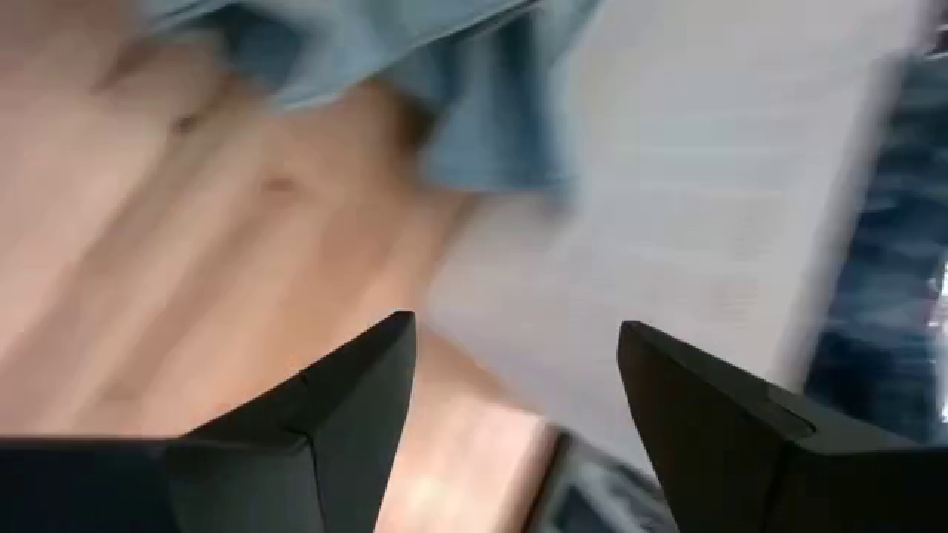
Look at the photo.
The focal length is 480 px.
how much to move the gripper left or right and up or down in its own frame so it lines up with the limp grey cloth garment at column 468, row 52 Left: 1.4 centimeters, then up: 7.3 centimeters
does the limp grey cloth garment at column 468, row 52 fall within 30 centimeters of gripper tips Yep
